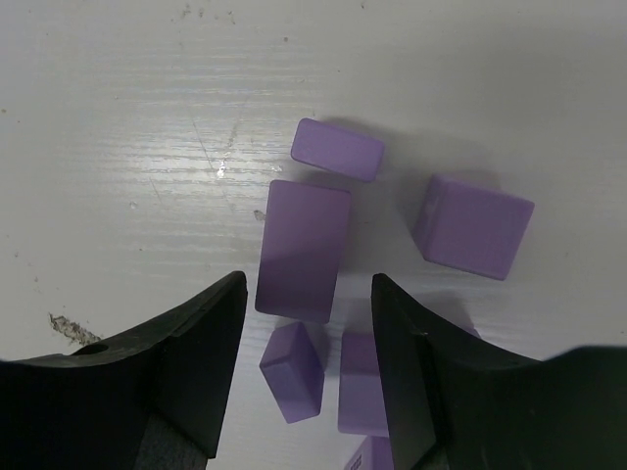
Prompt: In which direction, leftward or rightward from the camera, would a sideways sweep of the small lilac cube at pixel (471, 225) bring it into contact with the lilac wood block at pixel (306, 229)?
Response: Leftward.

Prompt: Would a gripper moving from the small lilac cube at pixel (471, 225) to the small lilac wooden block at pixel (323, 146) need to go rightward in the frame?
Response: No.

Prompt: Cropping in from just one edge, from which edge, bottom or top, would the lilac wood block at pixel (306, 229) survive longer than the small lilac wooden block at pixel (323, 146)?
Response: Top.

Prompt: Reading the image line by line, starting at the top like a page of text, which of the small lilac wooden block at pixel (323, 146) or the lilac wood block at pixel (306, 229) comes later?
Response: The lilac wood block.

